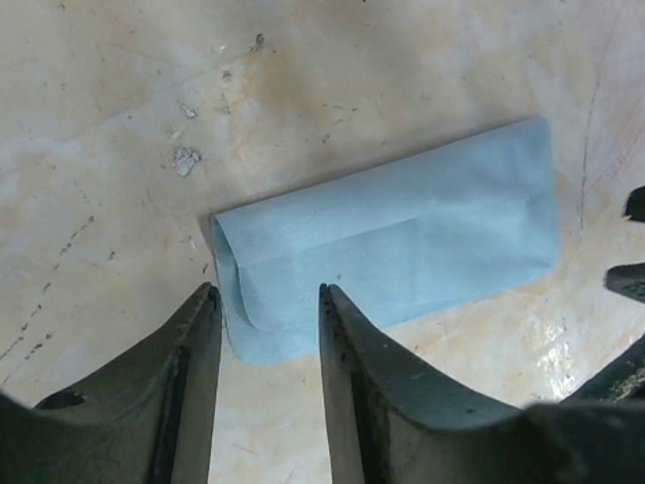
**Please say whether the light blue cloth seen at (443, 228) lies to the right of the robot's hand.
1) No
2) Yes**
2) Yes

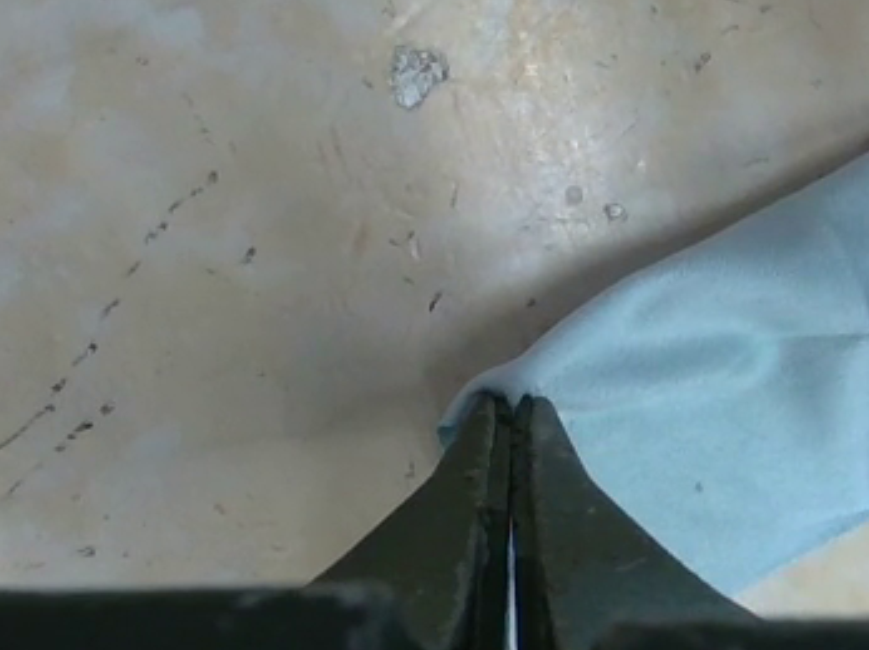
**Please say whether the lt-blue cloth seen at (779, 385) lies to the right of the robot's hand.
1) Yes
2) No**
1) Yes

